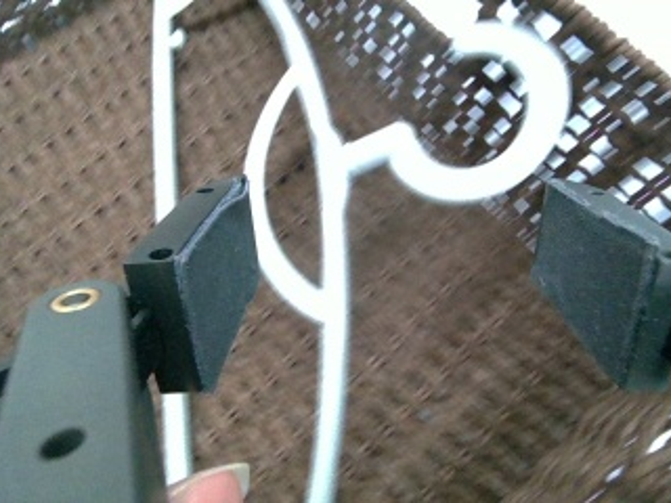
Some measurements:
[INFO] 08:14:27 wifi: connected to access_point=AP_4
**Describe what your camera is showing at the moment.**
A white hanger with a curved hook lies between two dark gripper jaws against brown woven material, with a fingertip showing at the bottom edge.

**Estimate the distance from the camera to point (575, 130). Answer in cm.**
16.1 cm

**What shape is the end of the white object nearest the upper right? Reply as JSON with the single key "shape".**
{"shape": "curved hook"}

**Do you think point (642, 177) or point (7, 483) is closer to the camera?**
Point (7, 483)

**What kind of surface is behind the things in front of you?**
It is a brown woven surface that looks like wicker, with gaps letting light through in places.

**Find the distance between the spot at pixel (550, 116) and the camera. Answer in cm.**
16.6 cm

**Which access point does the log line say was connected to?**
The log line says the access point is AP_4.

